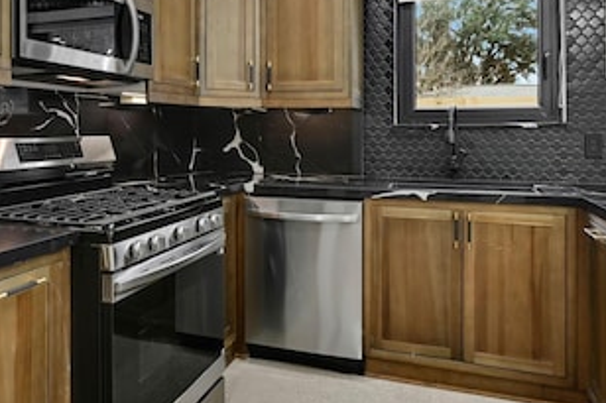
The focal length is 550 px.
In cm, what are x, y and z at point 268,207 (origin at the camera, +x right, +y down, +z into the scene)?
(-19, 2, 286)

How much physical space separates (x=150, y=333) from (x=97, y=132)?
45.8 inches

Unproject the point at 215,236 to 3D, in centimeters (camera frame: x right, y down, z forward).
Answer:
(-38, 14, 232)

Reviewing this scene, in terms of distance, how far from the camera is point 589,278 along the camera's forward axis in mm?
2524

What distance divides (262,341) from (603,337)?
1.56 meters

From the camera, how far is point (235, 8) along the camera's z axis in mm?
2927

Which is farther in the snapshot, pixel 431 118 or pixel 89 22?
pixel 431 118

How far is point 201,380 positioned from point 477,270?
4.43ft

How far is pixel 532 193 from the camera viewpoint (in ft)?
8.53

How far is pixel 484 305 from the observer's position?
2699mm

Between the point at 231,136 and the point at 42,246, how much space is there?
2096mm

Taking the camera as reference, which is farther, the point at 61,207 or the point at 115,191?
the point at 115,191

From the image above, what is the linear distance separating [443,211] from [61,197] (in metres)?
1.74

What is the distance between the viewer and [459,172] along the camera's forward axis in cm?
321

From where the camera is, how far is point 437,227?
2.70 metres

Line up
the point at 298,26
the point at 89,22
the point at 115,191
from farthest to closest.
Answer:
the point at 298,26 → the point at 115,191 → the point at 89,22

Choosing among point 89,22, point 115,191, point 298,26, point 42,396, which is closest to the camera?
point 42,396

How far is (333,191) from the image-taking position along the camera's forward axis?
2760 millimetres

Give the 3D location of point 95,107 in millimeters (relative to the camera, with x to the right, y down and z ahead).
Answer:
(-1016, -465, 2556)

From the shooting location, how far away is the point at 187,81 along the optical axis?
271 cm

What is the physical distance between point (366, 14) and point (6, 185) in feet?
7.45

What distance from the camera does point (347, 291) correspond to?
9.29 feet

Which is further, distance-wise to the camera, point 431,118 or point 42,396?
point 431,118
